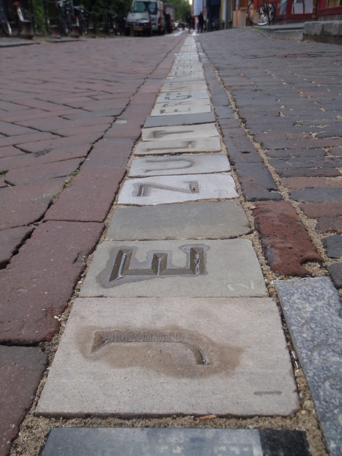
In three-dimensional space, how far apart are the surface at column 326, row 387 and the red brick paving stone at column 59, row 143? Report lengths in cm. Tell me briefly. Approximately 82 centimeters.
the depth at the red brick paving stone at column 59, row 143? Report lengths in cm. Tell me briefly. Close to 130 centimeters.
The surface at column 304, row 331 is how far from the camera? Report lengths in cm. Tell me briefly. Estimated at 71 centimeters.
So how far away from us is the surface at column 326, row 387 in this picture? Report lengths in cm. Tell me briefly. Estimated at 66 centimeters.
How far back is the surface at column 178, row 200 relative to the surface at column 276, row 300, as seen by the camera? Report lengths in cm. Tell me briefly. It's 24 centimeters farther away.
